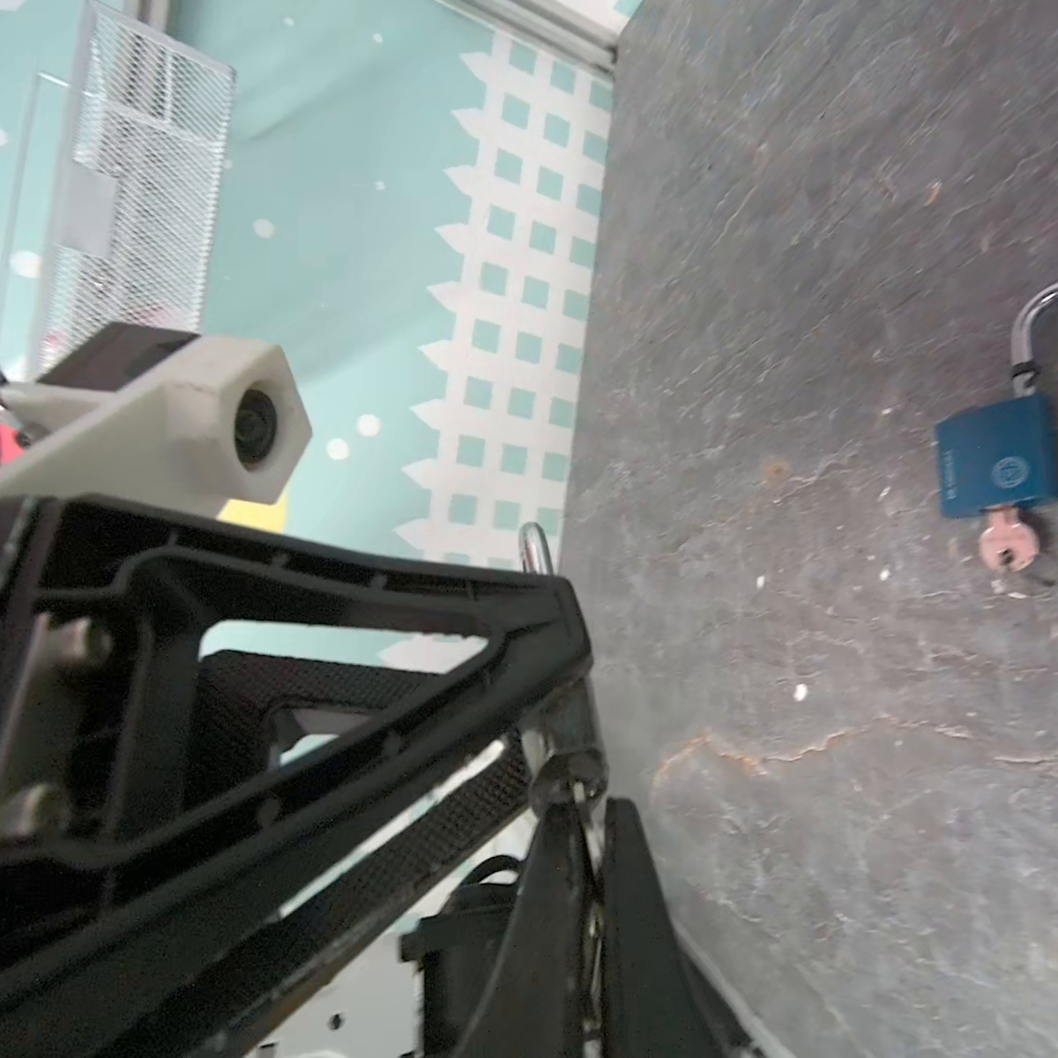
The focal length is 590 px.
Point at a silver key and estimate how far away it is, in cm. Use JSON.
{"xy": [1005, 541], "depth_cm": 20.8}
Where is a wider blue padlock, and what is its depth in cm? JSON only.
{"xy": [999, 468], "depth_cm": 20.8}
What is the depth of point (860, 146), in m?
0.302
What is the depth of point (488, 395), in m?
0.658
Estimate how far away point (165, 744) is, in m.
0.081
